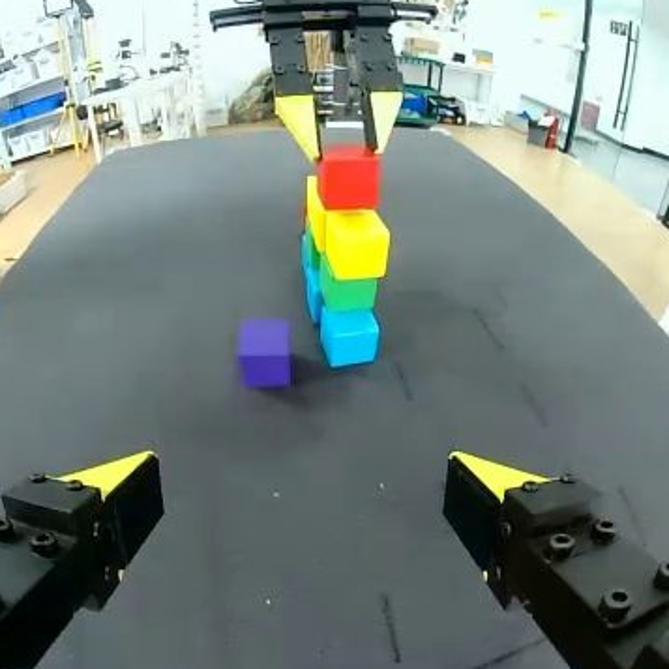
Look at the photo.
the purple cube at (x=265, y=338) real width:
30 mm
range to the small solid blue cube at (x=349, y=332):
241 mm
